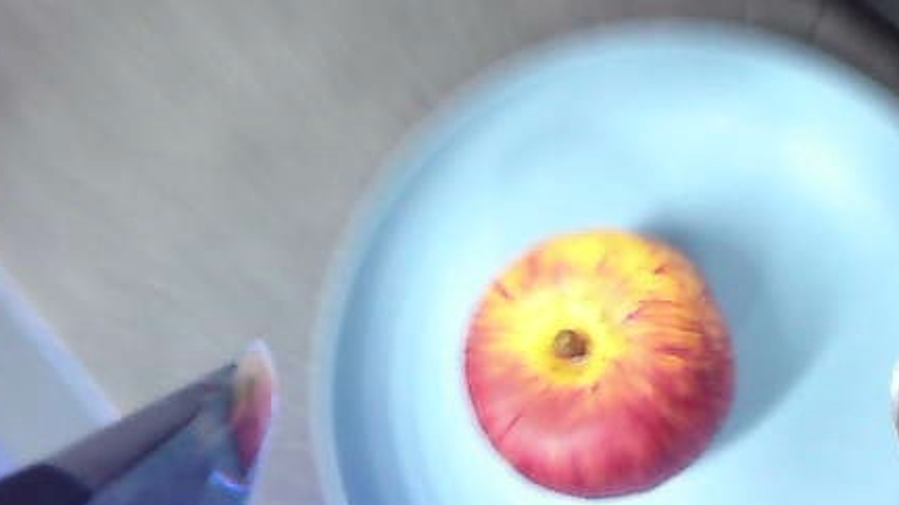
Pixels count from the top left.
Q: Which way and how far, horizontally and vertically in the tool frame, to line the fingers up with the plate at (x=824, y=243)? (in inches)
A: right by 2.8, then down by 1.7
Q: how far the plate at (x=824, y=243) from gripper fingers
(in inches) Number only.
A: 6.5
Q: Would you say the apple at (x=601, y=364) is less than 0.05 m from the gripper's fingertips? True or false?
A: False
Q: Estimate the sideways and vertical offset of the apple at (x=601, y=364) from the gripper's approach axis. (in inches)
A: right by 0.1, then down by 1.8
